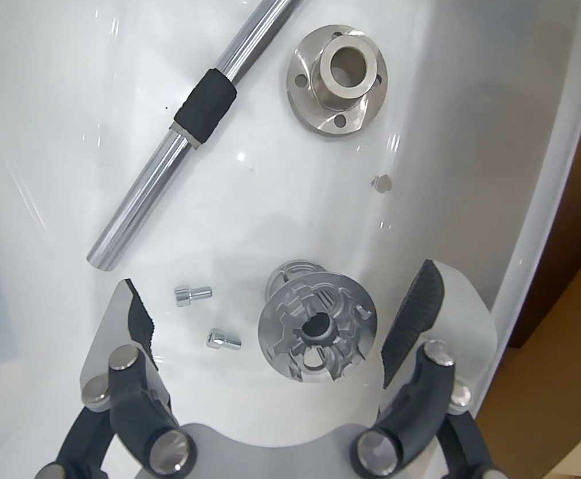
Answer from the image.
the flanged steel hub at x=322, y=91 camera range: 14.7 centimeters
the spot at x=393, y=52 camera range: 16.9 centimeters
the spot at x=442, y=23 camera range: 15.1 centimeters
the ribbed cast-metal hub at x=295, y=321 camera range: 11.2 centimeters
the spot at x=405, y=472 camera range: 5.4 centimeters
the spot at x=27, y=203 camera range: 15.8 centimeters
